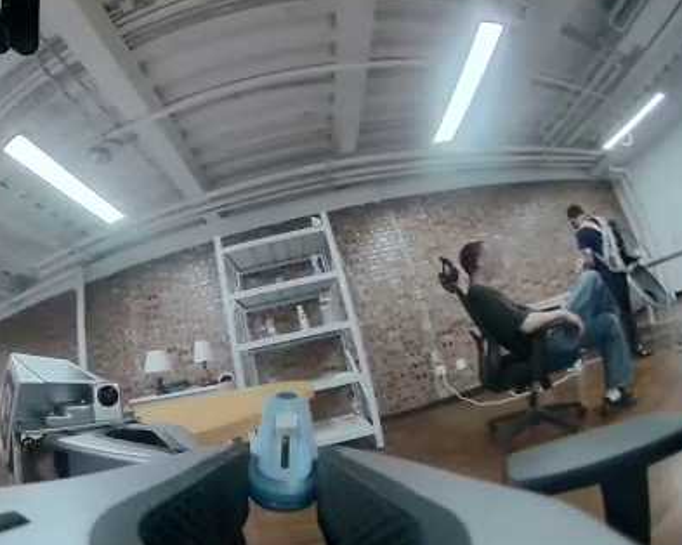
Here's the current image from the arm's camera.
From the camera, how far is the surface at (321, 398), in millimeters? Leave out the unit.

2264

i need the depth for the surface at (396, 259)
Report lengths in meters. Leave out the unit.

2.839

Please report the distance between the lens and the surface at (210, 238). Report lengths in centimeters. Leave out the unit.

269.2

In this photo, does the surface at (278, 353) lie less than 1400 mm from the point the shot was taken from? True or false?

false

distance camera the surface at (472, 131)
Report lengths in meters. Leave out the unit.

2.909

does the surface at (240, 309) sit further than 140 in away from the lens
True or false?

false

